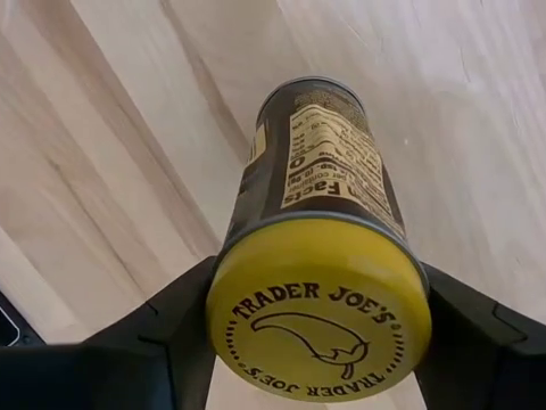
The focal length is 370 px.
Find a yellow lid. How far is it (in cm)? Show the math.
Pixel: (317, 314)
Edge pixels: (207, 310), (428, 310)
Apparent span = 428 − 207 = 221 px
Physical span ≈ 4.5 cm
Distance from the camera = focal length × physical span ÷ apparent span = 370 × 4.5 ÷ 221 = 7.5 cm
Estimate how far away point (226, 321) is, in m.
0.078
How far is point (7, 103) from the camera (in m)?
0.217
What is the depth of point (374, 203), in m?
0.087
